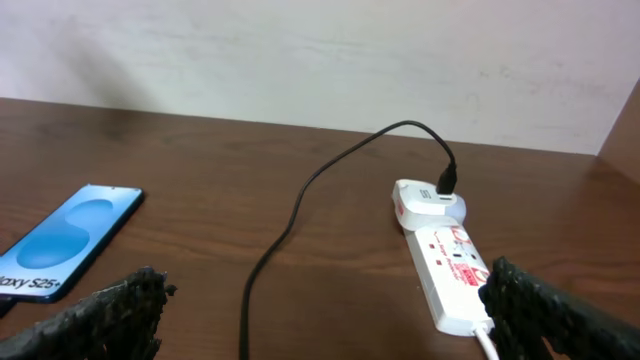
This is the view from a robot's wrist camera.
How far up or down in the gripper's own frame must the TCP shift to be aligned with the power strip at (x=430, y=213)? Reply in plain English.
The gripper's vertical error to the power strip at (x=430, y=213), expressed in its own frame, is 9.9 cm down.
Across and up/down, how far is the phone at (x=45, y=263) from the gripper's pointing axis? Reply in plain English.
In the tool frame, pointing the fingers straight at the phone at (x=45, y=263) calls for a shift of 23.9 cm left and 11.3 cm down.
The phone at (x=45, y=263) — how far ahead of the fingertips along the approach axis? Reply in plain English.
For the fingertips to be even with the phone at (x=45, y=263), the arm must advance 15.2 cm.
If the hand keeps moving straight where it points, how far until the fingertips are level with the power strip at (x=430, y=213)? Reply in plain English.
In the pointing direction, the distance still to close between the jaws and the power strip at (x=430, y=213) is 21.6 cm.
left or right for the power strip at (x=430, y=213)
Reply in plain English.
In this image, the power strip at (x=430, y=213) sits on the gripper's right.
